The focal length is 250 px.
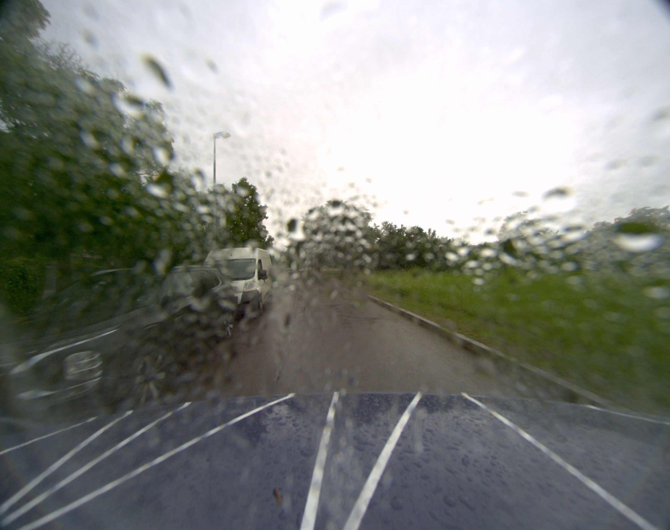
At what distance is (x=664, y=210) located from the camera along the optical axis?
2511 centimetres

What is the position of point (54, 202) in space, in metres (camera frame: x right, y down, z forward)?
(-4.06, -0.90, 3.66)

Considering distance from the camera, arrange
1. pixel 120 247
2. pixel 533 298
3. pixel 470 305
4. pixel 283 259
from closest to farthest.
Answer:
pixel 120 247
pixel 470 305
pixel 533 298
pixel 283 259

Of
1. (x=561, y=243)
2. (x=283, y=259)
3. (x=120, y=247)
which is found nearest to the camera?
(x=120, y=247)

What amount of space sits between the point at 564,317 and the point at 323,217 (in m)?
20.9

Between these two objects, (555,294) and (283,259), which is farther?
(283,259)

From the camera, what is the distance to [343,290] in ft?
56.1

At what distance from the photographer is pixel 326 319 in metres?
7.77

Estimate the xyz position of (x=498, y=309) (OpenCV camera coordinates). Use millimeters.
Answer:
(4194, 1139, 6297)

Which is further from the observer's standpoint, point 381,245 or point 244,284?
point 381,245

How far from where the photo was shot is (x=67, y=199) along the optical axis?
4.20m

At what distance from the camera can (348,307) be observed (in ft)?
33.3

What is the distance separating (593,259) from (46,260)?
3595 cm

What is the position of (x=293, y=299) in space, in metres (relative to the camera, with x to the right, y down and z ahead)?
(-2.14, 1.80, 12.90)

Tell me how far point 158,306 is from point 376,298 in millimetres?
8580

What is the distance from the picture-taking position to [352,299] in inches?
501

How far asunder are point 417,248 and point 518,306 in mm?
21759

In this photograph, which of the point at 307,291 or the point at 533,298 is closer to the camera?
the point at 533,298

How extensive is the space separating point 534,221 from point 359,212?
60.5ft

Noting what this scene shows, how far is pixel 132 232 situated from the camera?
4992mm

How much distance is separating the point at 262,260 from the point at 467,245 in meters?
24.8

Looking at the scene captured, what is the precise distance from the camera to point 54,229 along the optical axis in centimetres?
444

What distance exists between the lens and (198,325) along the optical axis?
4339 millimetres
